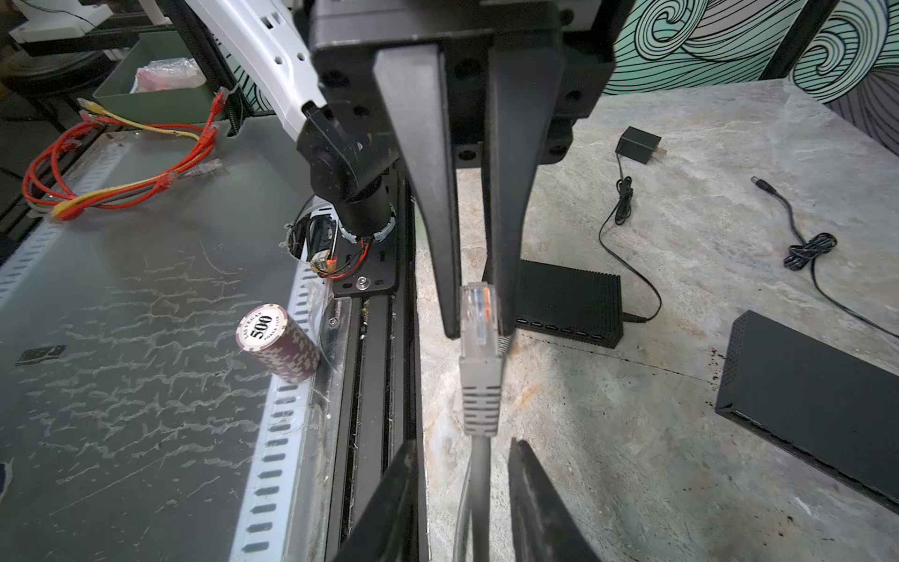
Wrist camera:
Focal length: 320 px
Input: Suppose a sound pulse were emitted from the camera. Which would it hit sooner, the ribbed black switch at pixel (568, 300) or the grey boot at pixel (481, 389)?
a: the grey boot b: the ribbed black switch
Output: a: the grey boot
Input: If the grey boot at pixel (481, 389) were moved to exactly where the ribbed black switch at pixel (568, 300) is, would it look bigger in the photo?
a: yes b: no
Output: b: no
